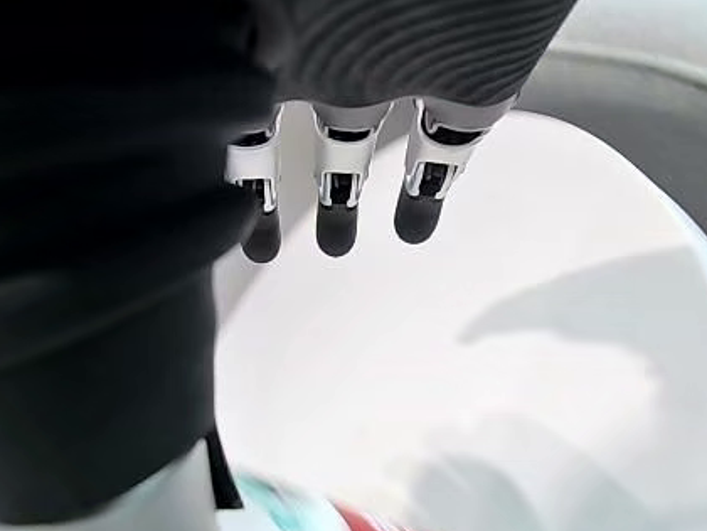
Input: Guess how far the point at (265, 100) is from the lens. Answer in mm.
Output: Estimated at 60 millimeters.
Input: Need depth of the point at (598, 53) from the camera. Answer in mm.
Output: About 295 millimeters.
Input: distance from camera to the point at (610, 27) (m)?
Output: It's about 0.294 meters away.
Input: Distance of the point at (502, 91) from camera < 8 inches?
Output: Yes
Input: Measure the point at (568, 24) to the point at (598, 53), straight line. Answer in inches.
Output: I get 1.1 inches.
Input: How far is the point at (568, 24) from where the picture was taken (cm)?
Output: Estimated at 30.9 centimeters.
